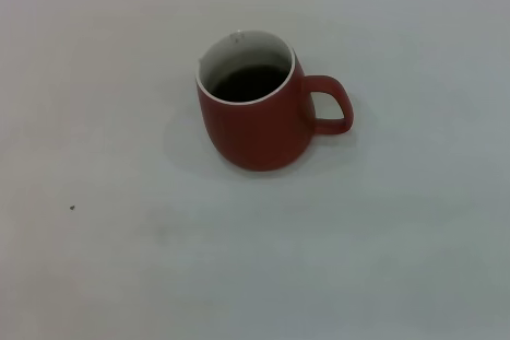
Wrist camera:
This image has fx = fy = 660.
**Jaw opening for the cup? Answer in cm. Spell it out.**
Nine centimetres.

**how far away is the cup from the camera in this shot
Answer in cm. Spell it out.**
Fifty-four centimetres.

**What is the depth value of the coffee? Answer in cm. Spell it out.**
Fifty-eight centimetres.

